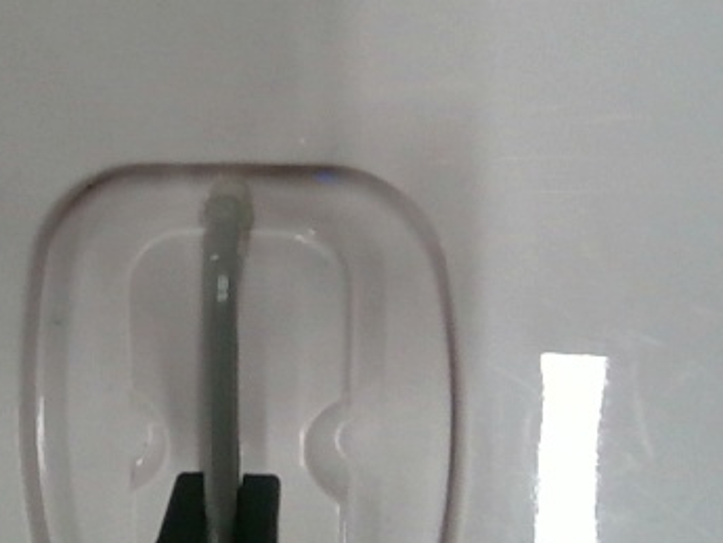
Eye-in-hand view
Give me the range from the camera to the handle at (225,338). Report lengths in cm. approximately 17.4 centimetres
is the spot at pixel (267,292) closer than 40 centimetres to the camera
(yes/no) yes
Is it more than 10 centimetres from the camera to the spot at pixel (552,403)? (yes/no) yes
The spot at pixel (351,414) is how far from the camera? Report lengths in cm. approximately 19.4 centimetres
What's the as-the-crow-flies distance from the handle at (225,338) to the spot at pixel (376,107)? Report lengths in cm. approximately 6.2 centimetres
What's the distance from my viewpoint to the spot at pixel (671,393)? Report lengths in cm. approximately 19.1 centimetres
